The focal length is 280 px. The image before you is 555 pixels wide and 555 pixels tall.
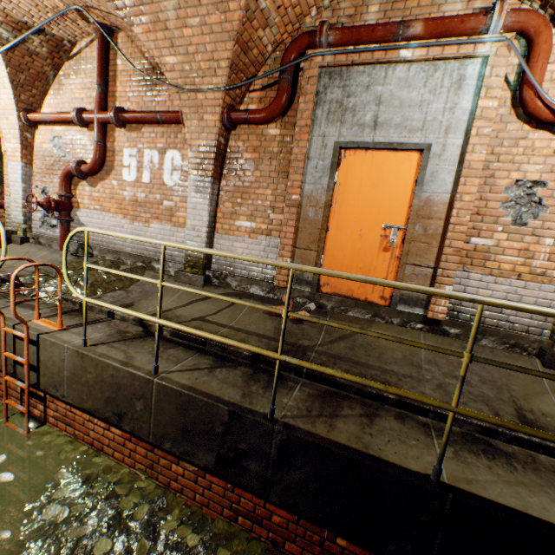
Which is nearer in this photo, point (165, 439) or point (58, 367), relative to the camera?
point (165, 439)

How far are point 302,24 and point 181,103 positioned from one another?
2120 mm

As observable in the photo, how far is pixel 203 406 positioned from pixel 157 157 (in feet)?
15.1

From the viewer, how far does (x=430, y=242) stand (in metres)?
3.69

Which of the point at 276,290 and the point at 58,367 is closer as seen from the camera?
the point at 58,367

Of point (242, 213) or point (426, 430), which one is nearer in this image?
point (426, 430)

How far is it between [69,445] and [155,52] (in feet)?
17.8

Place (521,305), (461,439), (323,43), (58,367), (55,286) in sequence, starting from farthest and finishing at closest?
(55,286)
(323,43)
(58,367)
(461,439)
(521,305)

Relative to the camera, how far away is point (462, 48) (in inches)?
129

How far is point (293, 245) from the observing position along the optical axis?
14.3 feet

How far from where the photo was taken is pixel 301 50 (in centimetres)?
395

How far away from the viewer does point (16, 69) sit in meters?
5.46

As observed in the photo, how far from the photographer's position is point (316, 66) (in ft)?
12.7

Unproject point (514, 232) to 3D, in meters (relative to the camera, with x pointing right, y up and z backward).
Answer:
(2.93, 0.55, -3.43)

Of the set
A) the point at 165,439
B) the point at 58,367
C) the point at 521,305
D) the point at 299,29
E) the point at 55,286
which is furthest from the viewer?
the point at 55,286

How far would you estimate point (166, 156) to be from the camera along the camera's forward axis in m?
5.09

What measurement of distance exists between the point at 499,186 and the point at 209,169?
408 centimetres

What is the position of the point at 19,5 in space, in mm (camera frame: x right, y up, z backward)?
(-4311, 4543, -4637)

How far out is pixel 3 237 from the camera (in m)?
3.37

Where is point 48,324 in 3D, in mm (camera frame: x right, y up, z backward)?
(-2870, -591, -3473)

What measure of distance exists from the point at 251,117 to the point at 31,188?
5.81m

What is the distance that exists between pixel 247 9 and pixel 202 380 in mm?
4406

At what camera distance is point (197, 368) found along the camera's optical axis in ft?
9.68
